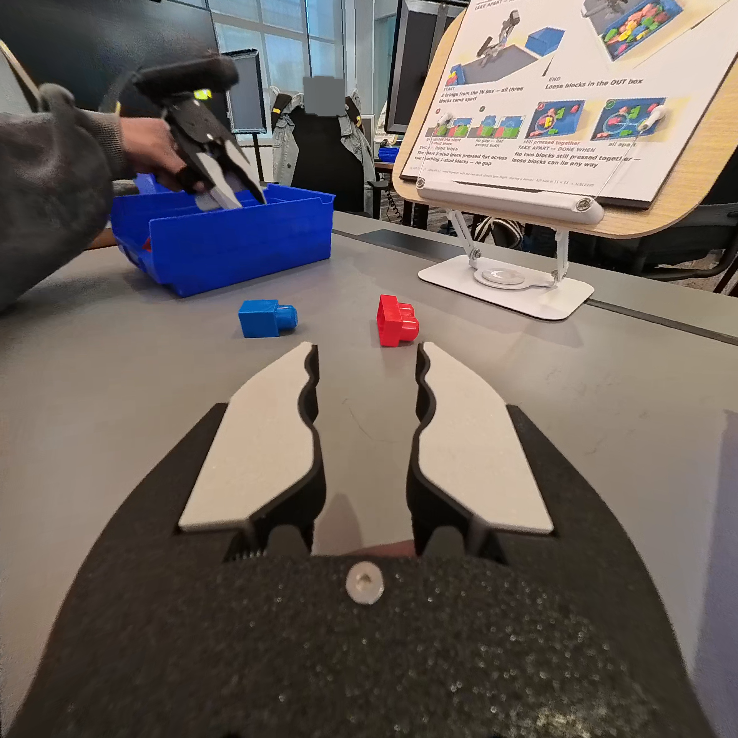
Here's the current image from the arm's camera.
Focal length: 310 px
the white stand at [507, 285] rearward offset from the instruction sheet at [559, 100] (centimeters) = 13.4
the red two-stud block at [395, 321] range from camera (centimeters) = 31.4
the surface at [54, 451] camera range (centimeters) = 22.0
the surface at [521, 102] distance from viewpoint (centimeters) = 34.1
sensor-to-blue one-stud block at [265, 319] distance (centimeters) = 33.3
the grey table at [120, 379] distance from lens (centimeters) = 28.4
